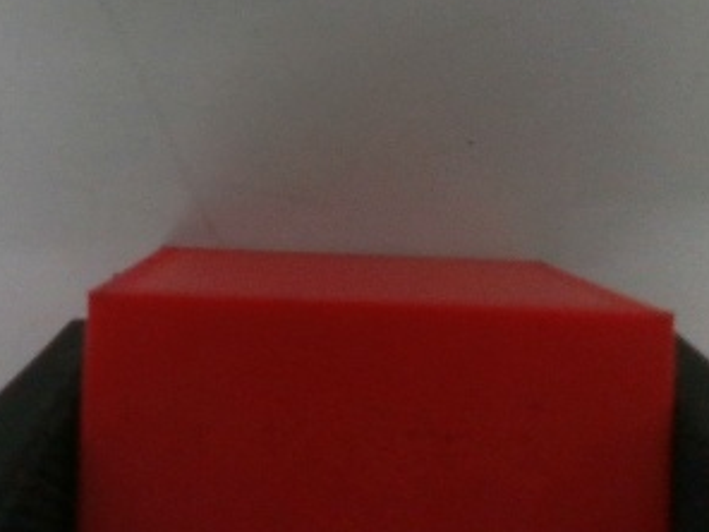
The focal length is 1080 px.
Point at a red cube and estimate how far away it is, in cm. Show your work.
Location: (348, 403)
Edges: (82, 402), (671, 402)
Size in pixels = 671 - 82 = 589 px
Physical size ≈ 5.3 cm
Distance from the camera = focal length × physical size / size in pixels = 1080 × 5.3 / 589 = 9.7 cm
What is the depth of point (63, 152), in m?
0.140
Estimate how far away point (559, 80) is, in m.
0.145
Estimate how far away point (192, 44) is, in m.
0.141
